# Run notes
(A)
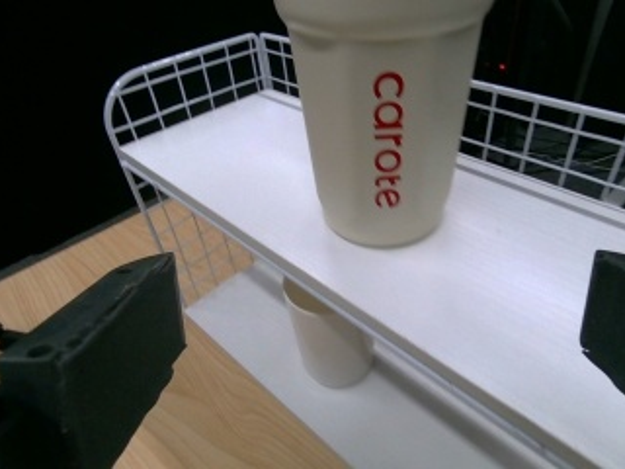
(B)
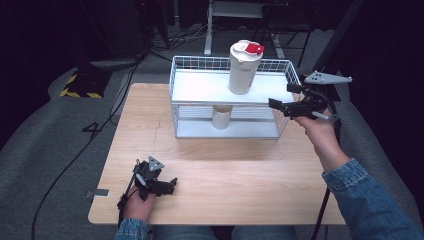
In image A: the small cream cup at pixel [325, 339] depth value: 31.9 cm
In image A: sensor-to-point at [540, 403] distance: 15.1 cm
